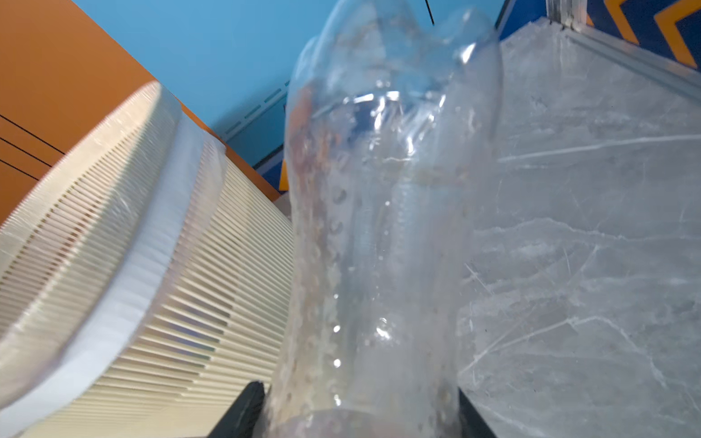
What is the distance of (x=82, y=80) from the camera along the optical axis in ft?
1.424

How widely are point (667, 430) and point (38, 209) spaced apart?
59.0 centimetres

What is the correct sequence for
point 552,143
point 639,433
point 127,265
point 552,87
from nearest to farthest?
point 127,265 < point 639,433 < point 552,143 < point 552,87

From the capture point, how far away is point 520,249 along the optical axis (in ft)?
1.090

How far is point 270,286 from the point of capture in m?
0.266

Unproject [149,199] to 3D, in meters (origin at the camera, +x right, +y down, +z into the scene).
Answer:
(-0.121, -0.011, 0.183)

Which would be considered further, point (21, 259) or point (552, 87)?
point (552, 87)

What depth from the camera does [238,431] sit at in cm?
7.2

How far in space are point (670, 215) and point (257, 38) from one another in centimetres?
52.7

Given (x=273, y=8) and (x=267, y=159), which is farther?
(x=267, y=159)

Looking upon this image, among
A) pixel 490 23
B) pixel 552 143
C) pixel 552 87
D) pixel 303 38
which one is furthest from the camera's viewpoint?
pixel 490 23

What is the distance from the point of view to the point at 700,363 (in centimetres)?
22.6

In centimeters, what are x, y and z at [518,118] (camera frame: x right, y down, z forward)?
(23.3, -13.1, 42.1)

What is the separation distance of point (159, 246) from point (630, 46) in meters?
0.631

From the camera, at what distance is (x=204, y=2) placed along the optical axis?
16.11 inches

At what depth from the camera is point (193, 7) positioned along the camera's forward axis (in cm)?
40.9

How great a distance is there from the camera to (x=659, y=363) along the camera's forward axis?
0.775ft

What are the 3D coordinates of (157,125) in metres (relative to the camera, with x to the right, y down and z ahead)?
(-0.133, -0.060, 0.210)

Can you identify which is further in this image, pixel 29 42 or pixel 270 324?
pixel 29 42

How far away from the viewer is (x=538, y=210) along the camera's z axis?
0.344 metres

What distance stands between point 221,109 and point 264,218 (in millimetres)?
295

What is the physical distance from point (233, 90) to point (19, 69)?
26.9cm

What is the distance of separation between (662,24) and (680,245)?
0.302m
